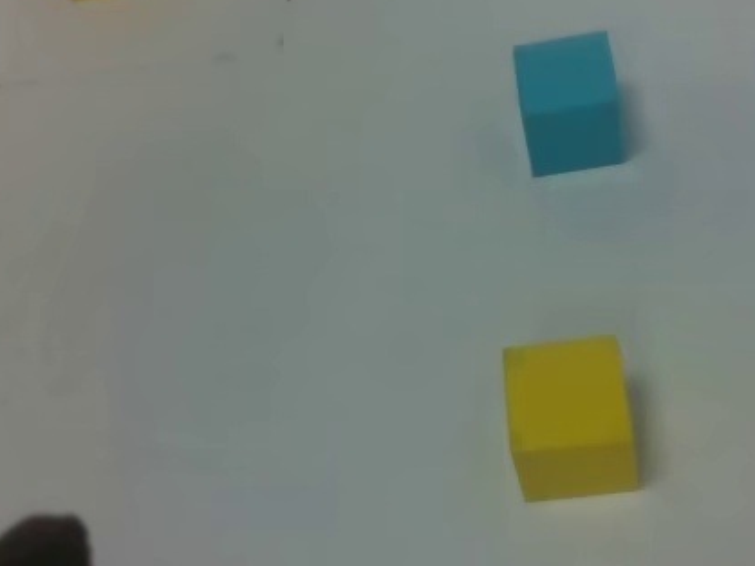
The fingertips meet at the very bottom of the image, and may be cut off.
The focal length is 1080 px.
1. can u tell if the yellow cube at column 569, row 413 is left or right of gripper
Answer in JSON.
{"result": "right"}
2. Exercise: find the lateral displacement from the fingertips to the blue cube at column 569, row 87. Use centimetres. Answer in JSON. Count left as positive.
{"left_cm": -4.8}
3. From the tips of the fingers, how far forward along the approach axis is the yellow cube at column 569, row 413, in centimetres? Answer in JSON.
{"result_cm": 20.5}
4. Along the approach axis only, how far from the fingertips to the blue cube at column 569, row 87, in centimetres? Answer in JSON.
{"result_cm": 32.4}
